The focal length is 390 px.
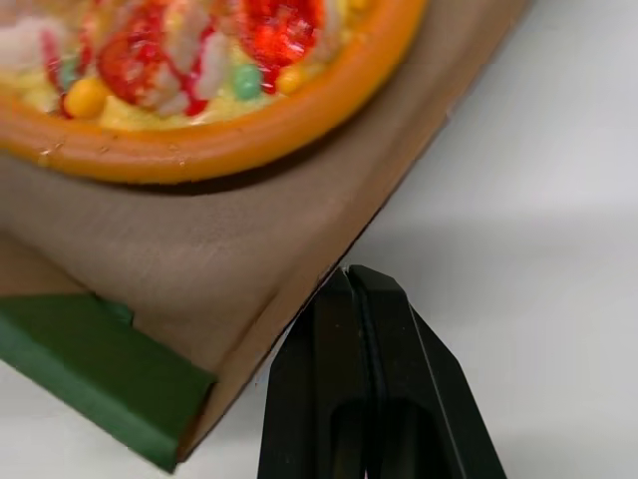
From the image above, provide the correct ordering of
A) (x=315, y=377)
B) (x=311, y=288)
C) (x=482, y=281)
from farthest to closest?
(x=482, y=281) > (x=311, y=288) > (x=315, y=377)

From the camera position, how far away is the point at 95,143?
0.099 m

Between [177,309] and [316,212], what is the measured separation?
0.158ft

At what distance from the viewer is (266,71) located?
10.6 centimetres

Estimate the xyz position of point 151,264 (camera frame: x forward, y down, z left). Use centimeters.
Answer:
(11.0, 0.7, 4.8)

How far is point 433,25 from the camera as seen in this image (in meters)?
0.124

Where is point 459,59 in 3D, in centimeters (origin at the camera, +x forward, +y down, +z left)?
(12.3, -5.8, -4.4)

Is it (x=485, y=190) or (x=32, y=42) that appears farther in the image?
(x=485, y=190)

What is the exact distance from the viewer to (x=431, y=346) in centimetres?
6.7

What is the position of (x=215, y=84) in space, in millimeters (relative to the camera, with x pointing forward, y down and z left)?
(105, -42, 28)

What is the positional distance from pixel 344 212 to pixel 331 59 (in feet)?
0.139

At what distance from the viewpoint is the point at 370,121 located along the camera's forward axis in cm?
11.9

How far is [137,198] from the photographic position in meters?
0.112

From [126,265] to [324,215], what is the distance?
58mm

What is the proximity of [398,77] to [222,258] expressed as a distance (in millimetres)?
77

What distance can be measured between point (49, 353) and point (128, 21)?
0.087 meters

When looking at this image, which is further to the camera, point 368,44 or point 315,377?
point 368,44

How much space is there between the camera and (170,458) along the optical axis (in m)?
0.061

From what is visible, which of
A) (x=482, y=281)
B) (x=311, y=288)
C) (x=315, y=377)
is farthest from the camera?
(x=482, y=281)

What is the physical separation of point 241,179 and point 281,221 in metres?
0.017

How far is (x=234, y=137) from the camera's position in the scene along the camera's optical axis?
101 mm

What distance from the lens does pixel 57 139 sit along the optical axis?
99 mm

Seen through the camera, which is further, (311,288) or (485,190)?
(485,190)
